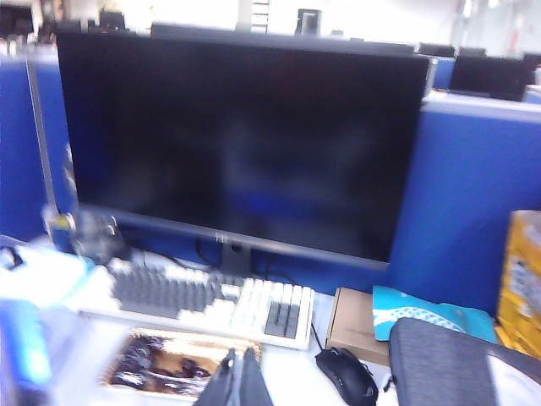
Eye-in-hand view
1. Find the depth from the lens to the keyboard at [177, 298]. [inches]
It's about 30.4 inches away.
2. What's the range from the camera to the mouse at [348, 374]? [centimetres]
Roughly 63.5 centimetres from the viewpoint.
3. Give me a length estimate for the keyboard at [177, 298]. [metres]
About 0.473 metres.
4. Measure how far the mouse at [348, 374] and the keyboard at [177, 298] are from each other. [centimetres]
That's roughly 35.6 centimetres.
